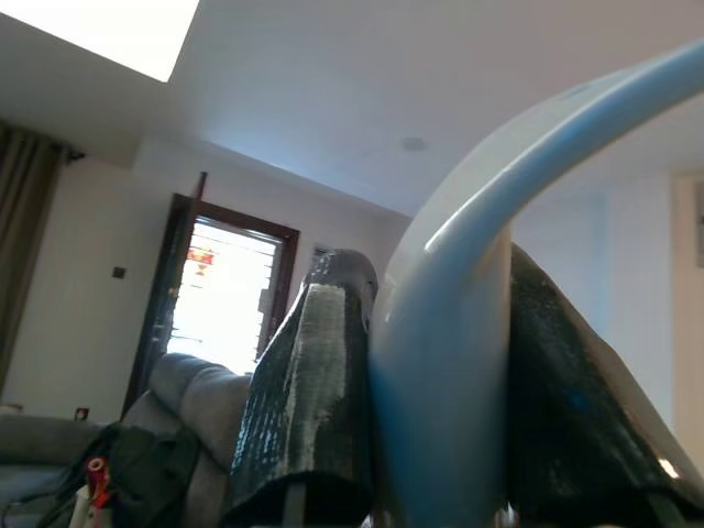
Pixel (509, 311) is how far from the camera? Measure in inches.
2.5
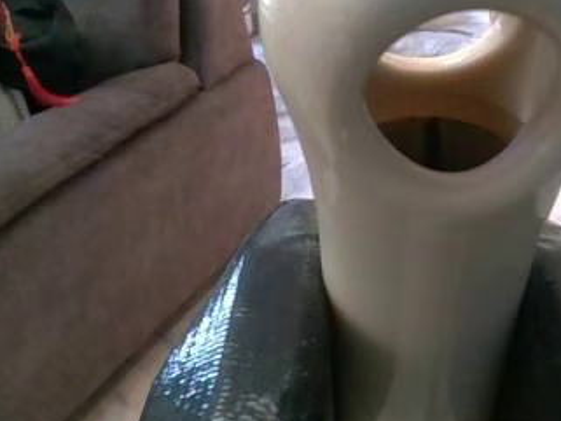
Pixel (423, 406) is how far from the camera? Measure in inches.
2.9
